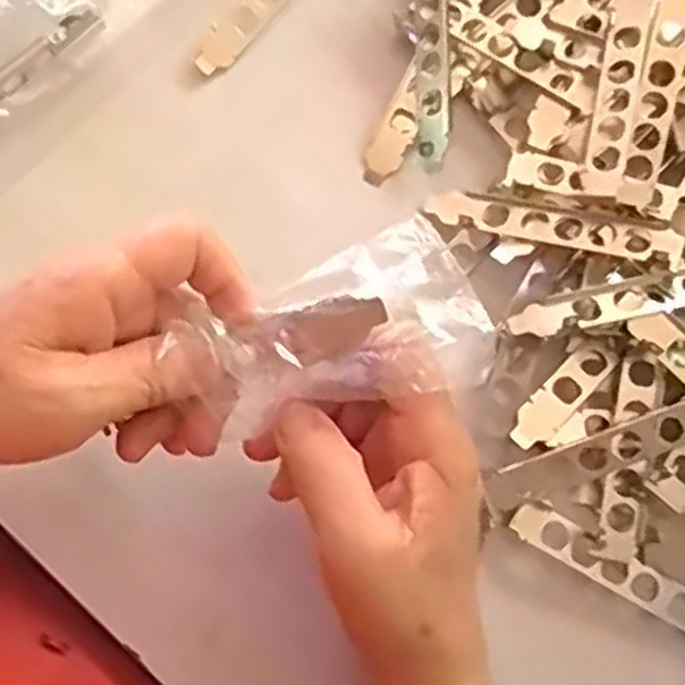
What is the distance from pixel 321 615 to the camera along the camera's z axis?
378mm

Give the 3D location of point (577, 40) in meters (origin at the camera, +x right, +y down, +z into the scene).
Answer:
(0.117, -0.150, 0.422)

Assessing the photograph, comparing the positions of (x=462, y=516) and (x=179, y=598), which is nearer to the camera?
(x=462, y=516)

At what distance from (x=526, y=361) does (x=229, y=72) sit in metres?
0.211

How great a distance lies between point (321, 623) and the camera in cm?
37.7

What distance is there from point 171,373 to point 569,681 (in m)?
0.225

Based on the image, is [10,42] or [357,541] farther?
[10,42]

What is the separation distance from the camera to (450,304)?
31.7 cm

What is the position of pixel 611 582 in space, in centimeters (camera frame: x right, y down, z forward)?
(12.1, 10.8, 38.4)

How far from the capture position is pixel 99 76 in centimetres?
42.6

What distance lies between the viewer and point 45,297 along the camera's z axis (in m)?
0.283

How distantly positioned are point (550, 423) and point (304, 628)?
14.4 centimetres

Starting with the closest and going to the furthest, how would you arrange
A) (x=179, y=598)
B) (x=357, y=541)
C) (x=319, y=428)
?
(x=357, y=541) < (x=319, y=428) < (x=179, y=598)

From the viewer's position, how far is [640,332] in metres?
0.383

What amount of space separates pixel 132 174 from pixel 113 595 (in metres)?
0.205

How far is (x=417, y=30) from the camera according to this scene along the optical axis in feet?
1.413

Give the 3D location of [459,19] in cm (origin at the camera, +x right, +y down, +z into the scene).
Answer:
(6.0, -16.4, 43.2)

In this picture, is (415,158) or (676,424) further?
(415,158)

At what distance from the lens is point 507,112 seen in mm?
433

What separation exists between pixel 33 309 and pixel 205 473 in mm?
137

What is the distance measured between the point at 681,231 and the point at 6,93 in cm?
33.0

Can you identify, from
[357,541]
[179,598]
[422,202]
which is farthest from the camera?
[422,202]

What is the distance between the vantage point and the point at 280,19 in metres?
0.440
